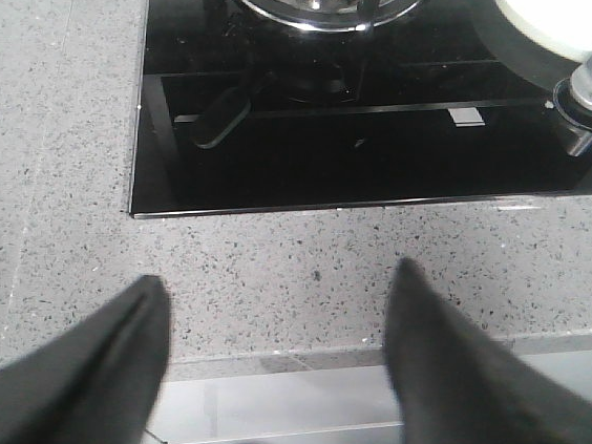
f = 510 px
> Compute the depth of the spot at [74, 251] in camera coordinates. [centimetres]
29.5
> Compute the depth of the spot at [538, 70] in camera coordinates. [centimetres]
37.4
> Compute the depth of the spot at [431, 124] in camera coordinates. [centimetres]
34.6
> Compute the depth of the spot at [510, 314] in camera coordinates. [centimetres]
28.8
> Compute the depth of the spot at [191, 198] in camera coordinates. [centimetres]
31.2
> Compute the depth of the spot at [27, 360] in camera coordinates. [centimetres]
7.7
